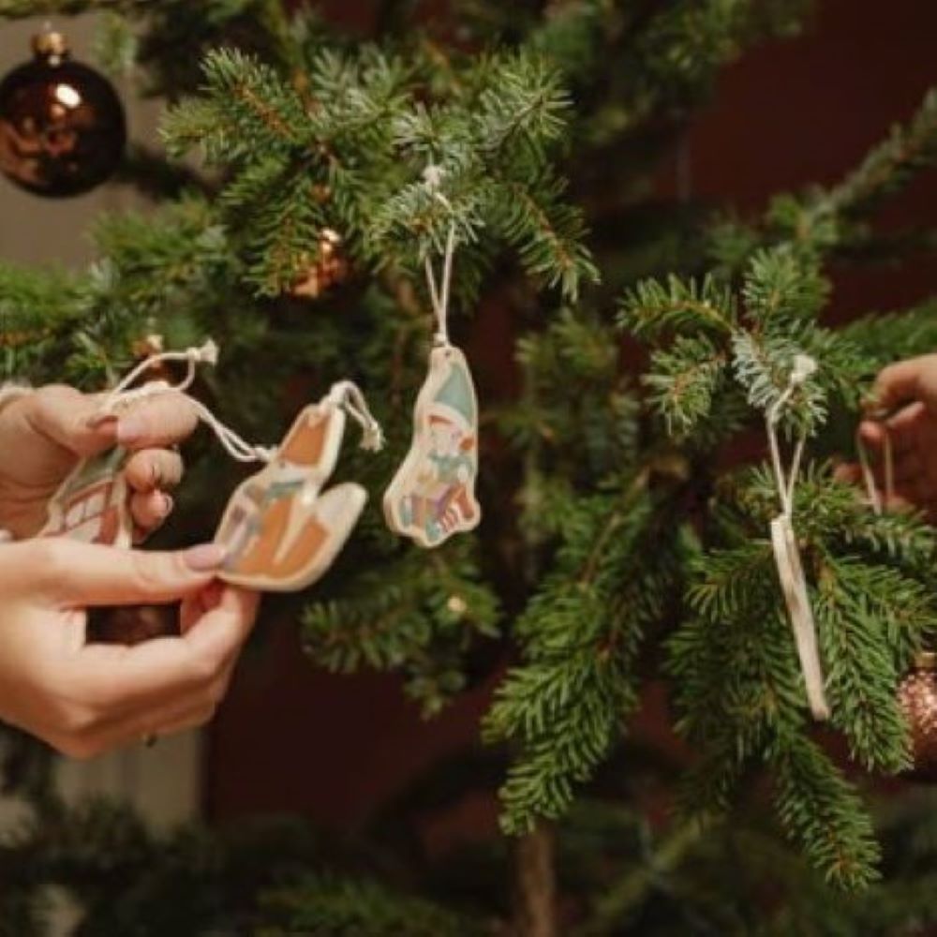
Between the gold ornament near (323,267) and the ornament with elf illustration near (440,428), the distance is 15.6 cm.
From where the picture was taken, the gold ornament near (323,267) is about 100.6 cm away.
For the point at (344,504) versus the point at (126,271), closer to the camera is the point at (344,504).
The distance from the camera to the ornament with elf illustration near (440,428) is 87.5 cm.
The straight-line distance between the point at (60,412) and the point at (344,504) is 13.2 cm.
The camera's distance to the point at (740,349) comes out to 90.0 cm.
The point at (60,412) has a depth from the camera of 88.7 cm.
